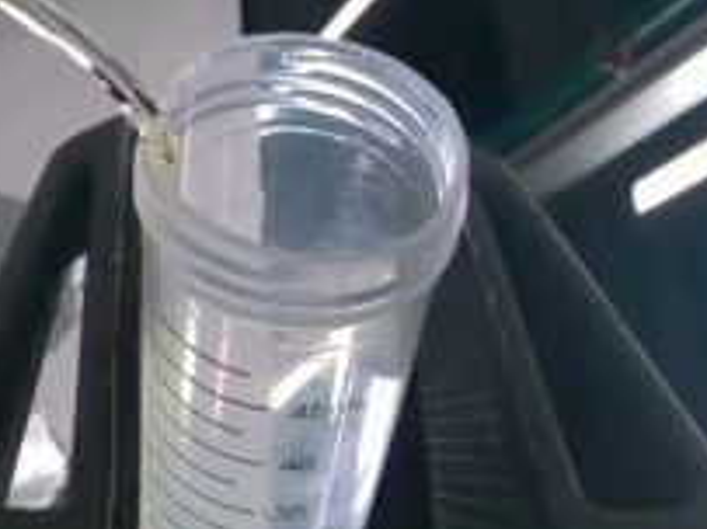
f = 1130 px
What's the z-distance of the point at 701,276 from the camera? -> 384.1 cm
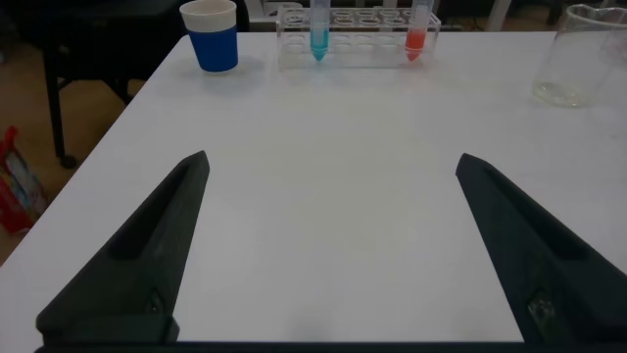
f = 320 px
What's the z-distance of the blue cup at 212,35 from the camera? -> 43.5 cm
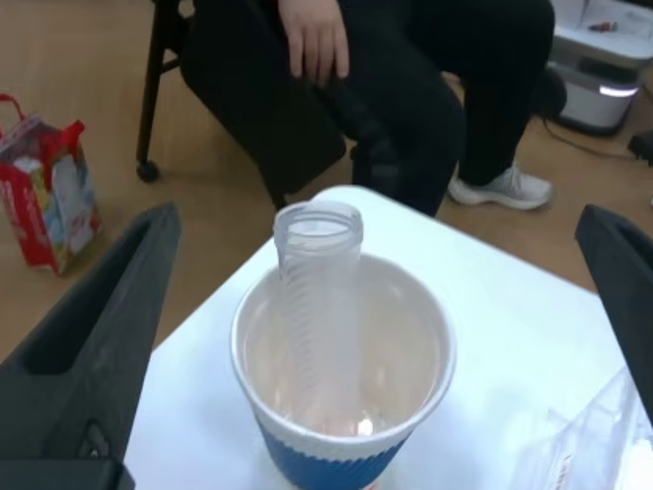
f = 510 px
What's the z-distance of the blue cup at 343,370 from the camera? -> 18.1 cm
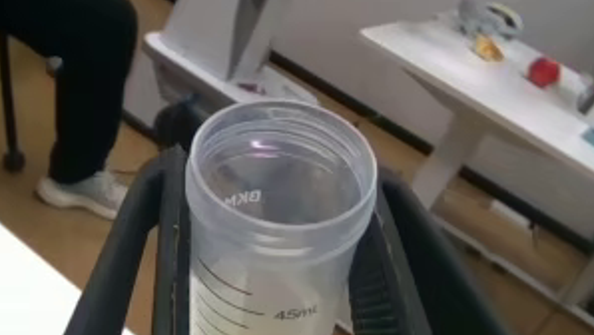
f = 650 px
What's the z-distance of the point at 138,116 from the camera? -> 213.6 cm
